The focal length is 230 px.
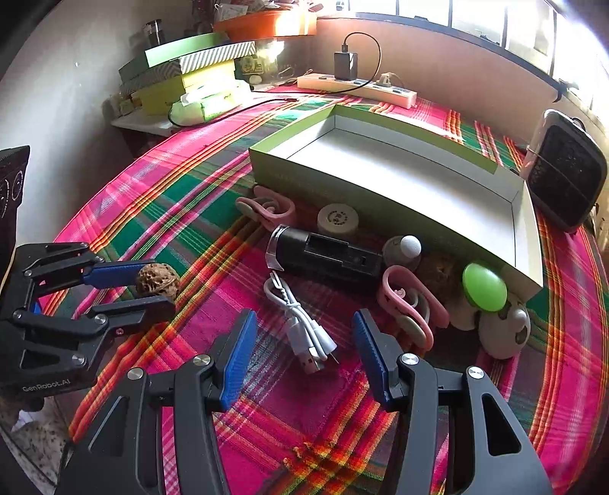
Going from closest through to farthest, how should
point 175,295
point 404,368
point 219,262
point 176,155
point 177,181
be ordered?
point 404,368
point 175,295
point 219,262
point 177,181
point 176,155

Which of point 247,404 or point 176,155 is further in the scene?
point 176,155

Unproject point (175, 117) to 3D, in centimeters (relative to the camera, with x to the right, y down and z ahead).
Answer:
(-21.9, -23.8, 30.9)

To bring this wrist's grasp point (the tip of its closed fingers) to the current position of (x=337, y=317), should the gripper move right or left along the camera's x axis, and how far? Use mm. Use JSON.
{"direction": "right", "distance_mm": 18}

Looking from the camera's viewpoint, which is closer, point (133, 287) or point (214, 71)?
point (133, 287)

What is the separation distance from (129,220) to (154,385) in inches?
7.87

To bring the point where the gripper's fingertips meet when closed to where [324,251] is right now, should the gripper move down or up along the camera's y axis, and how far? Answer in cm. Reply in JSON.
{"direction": "up", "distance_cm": 3.9}

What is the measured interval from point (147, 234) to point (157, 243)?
2.3cm

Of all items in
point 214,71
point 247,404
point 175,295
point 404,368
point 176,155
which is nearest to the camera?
point 404,368

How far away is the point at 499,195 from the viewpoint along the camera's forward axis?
0.18m

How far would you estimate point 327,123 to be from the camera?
0.816 feet

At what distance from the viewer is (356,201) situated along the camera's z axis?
147mm

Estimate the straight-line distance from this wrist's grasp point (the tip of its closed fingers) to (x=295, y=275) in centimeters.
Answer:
2.9

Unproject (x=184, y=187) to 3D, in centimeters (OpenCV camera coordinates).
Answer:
(-12.3, -7.1, 21.4)

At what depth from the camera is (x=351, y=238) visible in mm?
144

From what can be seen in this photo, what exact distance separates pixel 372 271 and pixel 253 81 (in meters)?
0.62

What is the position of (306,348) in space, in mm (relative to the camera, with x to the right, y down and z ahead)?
(2, 44, 106)

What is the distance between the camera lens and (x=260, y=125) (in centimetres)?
28.9

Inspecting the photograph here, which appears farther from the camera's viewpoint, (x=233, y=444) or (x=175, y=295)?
(x=175, y=295)

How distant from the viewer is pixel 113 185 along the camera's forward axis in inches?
9.61

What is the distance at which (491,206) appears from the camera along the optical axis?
17.5 cm

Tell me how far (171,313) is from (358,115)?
270 mm

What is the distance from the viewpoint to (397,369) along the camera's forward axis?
70 mm

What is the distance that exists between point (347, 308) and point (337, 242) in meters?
0.04

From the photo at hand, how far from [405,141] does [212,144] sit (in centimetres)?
23.8

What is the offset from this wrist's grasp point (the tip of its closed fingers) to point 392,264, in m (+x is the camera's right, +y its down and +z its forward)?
(0.051, -0.031, 0.000)

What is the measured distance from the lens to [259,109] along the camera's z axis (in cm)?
33.6
